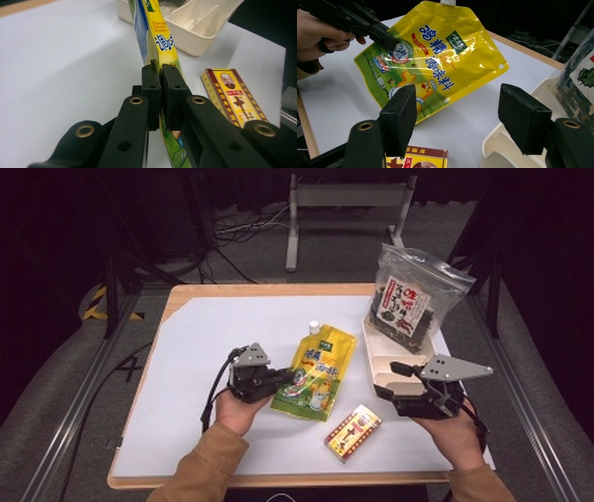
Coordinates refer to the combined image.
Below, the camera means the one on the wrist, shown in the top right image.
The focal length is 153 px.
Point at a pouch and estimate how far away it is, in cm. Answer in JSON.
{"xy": [437, 59], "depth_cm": 23.0}
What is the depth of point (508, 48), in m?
0.458
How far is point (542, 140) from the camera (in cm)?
7.1
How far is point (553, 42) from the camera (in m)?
1.877
